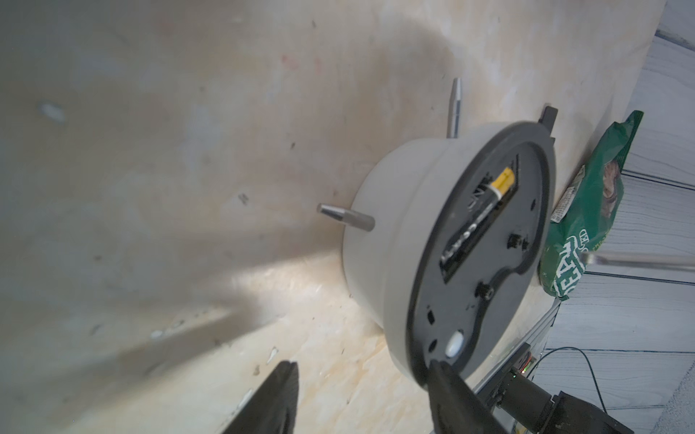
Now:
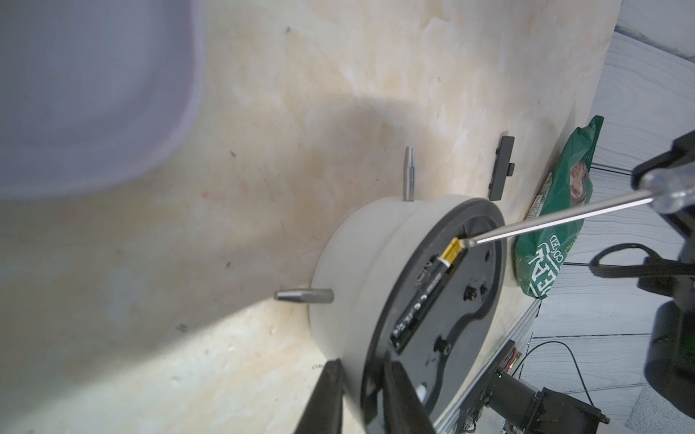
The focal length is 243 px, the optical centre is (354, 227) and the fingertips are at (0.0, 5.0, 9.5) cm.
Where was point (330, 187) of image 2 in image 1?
[391, 98]
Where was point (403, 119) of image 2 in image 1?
[463, 50]
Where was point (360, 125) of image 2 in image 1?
[426, 41]
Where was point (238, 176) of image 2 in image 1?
[315, 50]
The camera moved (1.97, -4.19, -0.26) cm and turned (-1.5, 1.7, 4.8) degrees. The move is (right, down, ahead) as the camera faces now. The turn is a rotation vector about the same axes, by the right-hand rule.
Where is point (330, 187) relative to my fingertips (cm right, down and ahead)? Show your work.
In image 1: (391, 98)
Lens distortion: small
Corrected for the turn = (391, 98) rotated by (1.5, -1.7, -4.8) degrees = (373, 88)
Disparity in y = 88 − 187 = -99 px
Pixels from centre = 88 − 227 = -139 px
Depth = (focal length × move down − pixels from centre × move ahead) / disparity = (243 × (-4.19) − (-139) × (-0.26)) / (-99) = (-1018.17 − 36.14) / (-99) = -1054.31 / (-99) = 10.6 cm
Right of the camera = (x − centre x) × depth / focal length = (330 − 354) × 10.6 / 243 = -1.0 cm
Down from the camera = (y − centre y) × depth / focal length = (187 − 227) × 10.6 / 243 = -1.7 cm
Offset = (right, down, depth) − fingertips = (-1.0, -1.7, 10.6) − (0.0, 5.0, 9.5) = (-1.0, -6.7, 1.1) cm
If I closed now, would that point be between the fingertips? no
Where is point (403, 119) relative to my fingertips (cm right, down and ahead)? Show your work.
In image 1: (463, 50)
Lens distortion: small
Corrected for the turn = (463, 50) rotated by (1.5, -1.7, -4.8) degrees = (441, 34)
Disparity in y = 34 − 119 = -85 px
Pixels from centre = 34 − 227 = -193 px
Depth = (focal length × move down − pixels from centre × move ahead) / disparity = (243 × (-4.19) − (-193) × (-0.26)) / (-85) = (-1018.17 − 50.18) / (-85) = -1068.35 / (-85) = 12.6 cm
Right of the camera ≈ 2.6 cm
Down from the camera ≈ -5.3 cm
Offset = (right, down, depth) − fingertips = (2.6, -5.3, 12.6) − (0.0, 5.0, 9.5) = (2.6, -10.3, 3.1) cm
If I closed now, would that point be between the fingertips? no
